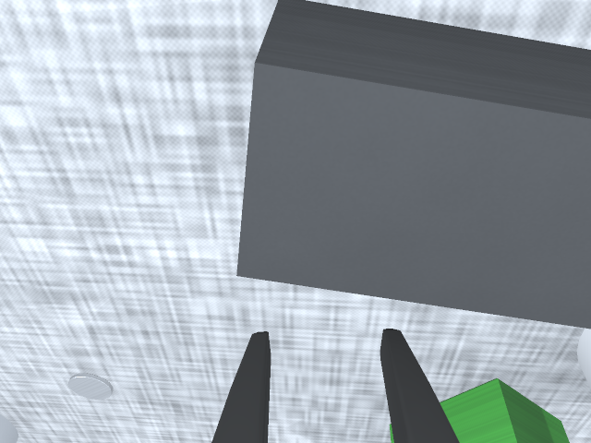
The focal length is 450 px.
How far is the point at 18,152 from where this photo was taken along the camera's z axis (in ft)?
0.429

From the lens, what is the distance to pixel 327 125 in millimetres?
75

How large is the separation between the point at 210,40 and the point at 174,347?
13.0 cm

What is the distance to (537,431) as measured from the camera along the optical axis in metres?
0.181

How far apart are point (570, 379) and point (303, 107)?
17.7 cm

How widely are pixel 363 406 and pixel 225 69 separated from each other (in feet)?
0.541

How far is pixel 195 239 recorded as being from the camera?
148mm

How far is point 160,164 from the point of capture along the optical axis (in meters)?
0.130

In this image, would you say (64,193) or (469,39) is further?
(64,193)

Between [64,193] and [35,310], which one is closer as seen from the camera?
[64,193]

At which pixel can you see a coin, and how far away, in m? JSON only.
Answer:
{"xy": [90, 386], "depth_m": 0.211}

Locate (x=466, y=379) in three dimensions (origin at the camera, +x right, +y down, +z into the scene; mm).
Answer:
(72, 66, 189)

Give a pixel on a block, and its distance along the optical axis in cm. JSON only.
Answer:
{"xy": [419, 164], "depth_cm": 7.8}

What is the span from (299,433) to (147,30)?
0.201m

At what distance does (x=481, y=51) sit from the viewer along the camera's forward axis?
0.089 metres

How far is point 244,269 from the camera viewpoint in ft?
0.321

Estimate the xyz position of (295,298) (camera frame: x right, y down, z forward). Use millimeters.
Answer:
(0, 28, 164)

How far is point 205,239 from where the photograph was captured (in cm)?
14.8

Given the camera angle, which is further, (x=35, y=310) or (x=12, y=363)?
(x=12, y=363)
